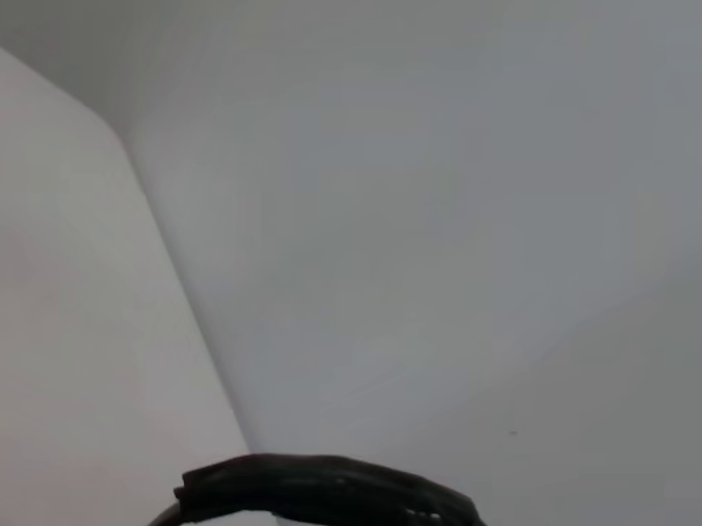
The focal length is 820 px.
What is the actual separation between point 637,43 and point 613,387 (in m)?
0.21

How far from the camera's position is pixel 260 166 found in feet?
2.19

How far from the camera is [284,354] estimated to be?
0.59m

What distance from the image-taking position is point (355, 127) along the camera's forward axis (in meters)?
0.62

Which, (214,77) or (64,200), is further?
(214,77)

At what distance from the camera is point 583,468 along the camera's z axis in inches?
17.91

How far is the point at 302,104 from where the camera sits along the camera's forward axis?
2.176ft

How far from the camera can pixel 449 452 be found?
500mm

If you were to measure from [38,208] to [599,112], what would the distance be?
0.37m

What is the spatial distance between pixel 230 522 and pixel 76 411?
4.64 inches

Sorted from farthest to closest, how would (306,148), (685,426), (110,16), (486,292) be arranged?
1. (110,16)
2. (306,148)
3. (486,292)
4. (685,426)

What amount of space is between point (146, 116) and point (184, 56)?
0.07m

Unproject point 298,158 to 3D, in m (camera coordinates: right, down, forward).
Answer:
(-0.042, -0.083, 0.648)

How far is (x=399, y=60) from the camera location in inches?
24.41

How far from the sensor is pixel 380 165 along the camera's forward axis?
599 millimetres

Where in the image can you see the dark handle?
(346, 495)

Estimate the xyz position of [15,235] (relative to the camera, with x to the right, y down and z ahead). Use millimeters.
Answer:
(-206, -17, 500)

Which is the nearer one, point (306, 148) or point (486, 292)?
point (486, 292)
